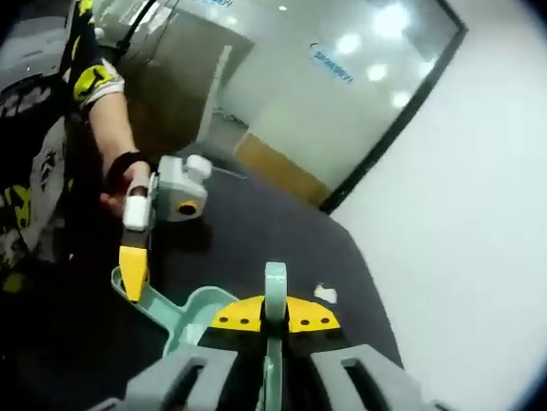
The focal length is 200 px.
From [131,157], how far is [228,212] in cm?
23.5

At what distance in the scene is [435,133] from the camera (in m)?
0.588

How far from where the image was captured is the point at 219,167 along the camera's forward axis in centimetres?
54.9

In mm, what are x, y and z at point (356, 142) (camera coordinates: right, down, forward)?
(408, -308, 891)

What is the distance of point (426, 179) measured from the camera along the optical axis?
569 millimetres

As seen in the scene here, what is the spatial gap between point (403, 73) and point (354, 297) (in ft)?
3.309

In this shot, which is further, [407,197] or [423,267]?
[407,197]

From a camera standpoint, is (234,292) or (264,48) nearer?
(234,292)

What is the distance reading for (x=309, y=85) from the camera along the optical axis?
0.762 m

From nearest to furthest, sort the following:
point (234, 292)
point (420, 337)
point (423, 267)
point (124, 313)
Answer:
point (124, 313)
point (234, 292)
point (420, 337)
point (423, 267)

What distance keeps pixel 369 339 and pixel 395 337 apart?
0.503 feet

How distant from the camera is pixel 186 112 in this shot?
823mm

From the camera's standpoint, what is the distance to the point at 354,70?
701 mm

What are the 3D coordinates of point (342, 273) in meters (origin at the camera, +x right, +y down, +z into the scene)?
(0.188, 0.186, 0.506)

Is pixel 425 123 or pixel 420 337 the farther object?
pixel 425 123

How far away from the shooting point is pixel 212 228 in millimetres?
348

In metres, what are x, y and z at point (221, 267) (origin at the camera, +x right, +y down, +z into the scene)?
(-0.080, 0.096, 0.293)

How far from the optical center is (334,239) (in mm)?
650

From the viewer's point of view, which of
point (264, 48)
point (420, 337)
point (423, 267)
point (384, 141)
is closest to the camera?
point (420, 337)

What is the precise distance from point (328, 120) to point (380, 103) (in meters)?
0.286

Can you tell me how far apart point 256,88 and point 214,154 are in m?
0.416

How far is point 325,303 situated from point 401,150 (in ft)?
2.476

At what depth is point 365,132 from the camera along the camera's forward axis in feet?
2.815
